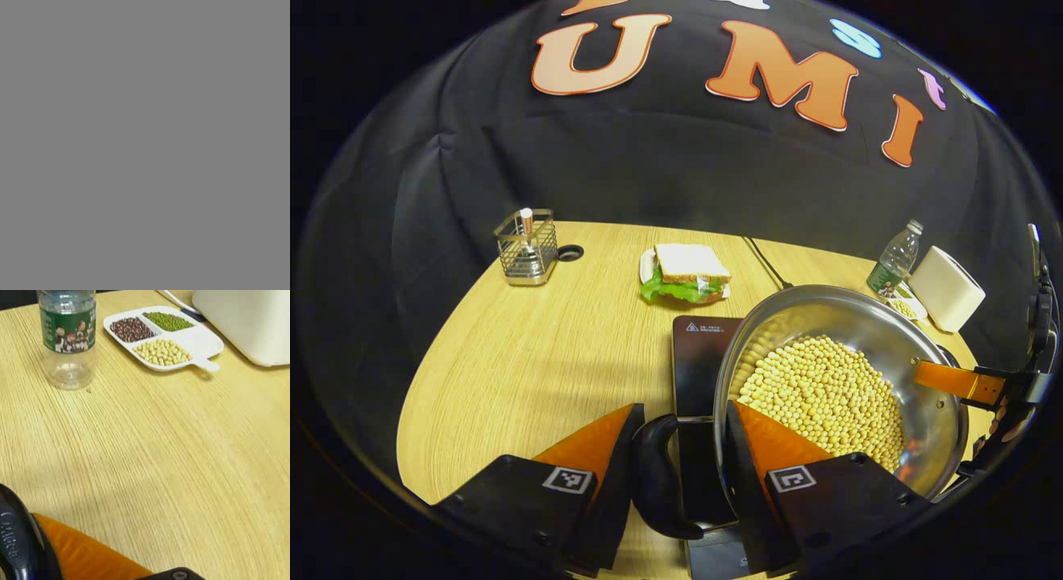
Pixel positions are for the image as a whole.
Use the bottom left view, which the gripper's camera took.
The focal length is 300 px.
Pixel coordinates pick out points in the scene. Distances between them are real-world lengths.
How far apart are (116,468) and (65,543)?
6.09 inches

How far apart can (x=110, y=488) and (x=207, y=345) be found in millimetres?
278

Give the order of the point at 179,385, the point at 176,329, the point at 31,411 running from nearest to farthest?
the point at 31,411, the point at 179,385, the point at 176,329

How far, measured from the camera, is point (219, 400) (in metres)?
0.36

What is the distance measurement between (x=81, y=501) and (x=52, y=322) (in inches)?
7.50

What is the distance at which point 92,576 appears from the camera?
0.10 m

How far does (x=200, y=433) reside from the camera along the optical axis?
323mm

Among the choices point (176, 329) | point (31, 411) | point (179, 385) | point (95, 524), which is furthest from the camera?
point (176, 329)

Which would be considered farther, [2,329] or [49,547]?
[2,329]

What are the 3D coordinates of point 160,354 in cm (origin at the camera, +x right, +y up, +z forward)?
(2.6, 11.3, 38.3)

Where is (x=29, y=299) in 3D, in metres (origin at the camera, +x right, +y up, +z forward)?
(-0.206, 0.303, 0.497)

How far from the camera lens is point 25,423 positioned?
282mm

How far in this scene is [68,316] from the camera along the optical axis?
0.834 ft

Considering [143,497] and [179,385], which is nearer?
[143,497]

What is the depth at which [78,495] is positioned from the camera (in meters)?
0.25

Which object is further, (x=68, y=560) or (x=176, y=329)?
(x=176, y=329)

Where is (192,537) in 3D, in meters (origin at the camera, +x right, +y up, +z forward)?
(0.050, -0.093, 0.237)

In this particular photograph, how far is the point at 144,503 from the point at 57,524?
12.7 cm

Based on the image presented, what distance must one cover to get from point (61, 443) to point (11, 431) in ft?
0.17

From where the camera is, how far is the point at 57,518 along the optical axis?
22.8cm

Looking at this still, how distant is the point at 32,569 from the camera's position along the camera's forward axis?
101 mm

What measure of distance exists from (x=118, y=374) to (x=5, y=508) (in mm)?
275

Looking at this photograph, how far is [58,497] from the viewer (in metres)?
0.24
